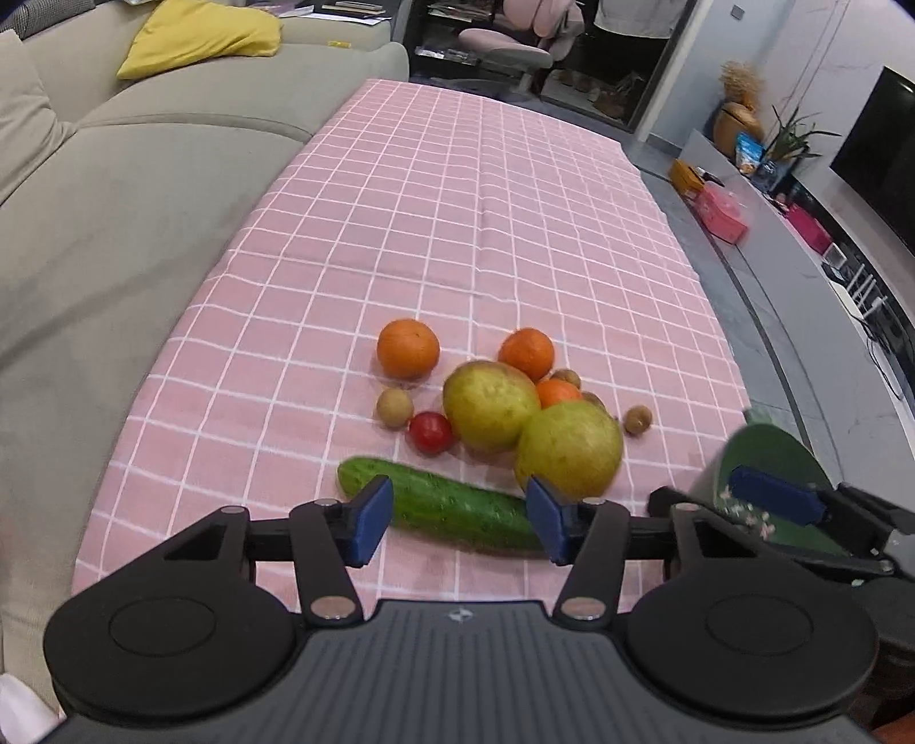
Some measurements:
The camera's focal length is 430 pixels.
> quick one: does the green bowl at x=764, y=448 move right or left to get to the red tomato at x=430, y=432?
left
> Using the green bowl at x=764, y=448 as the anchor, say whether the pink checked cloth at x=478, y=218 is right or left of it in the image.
left
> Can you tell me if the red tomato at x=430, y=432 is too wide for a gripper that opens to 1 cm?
yep
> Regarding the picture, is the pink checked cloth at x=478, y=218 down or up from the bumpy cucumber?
up
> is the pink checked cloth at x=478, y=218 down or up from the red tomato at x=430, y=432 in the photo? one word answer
up
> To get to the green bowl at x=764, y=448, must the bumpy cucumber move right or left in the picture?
right
